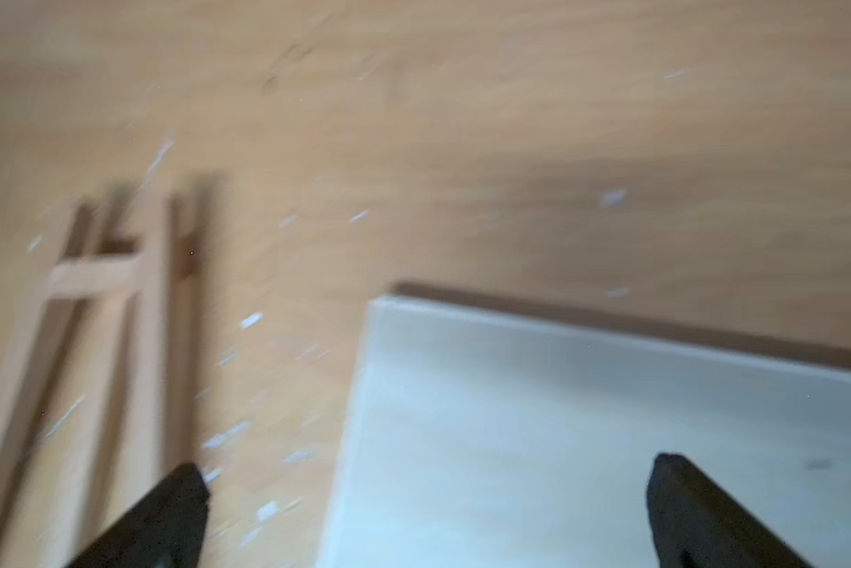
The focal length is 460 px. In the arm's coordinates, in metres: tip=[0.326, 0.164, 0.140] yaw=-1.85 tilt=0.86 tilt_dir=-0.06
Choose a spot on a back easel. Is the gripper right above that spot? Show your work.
Back easel: at (82, 275)
Where the gripper would land: (486, 448)
Gap right in the image ≈ -0.258 m
Gap up in the image ≈ 0.091 m
Image right, in the arm's axes = (cos(yaw), sin(yaw)) = (cos(-1.85), sin(-1.85)) = (-0.276, -0.961)
Image up, in the arm's axes = (-sin(yaw), cos(yaw)) = (0.961, -0.276)
Move = gap right · image right + gap up · image up = -0.258 · (-0.276, -0.961) + 0.091 · (0.961, -0.276) = (0.159, 0.223) m
Target = tip + move = (0.326, 0.164) + (0.159, 0.223) = (0.485, 0.387) m
Length of the move = √(0.159² + 0.223²) = 0.274 m
Lined up (within 0.02 m)? 0.274 ≥ 0.02, so no
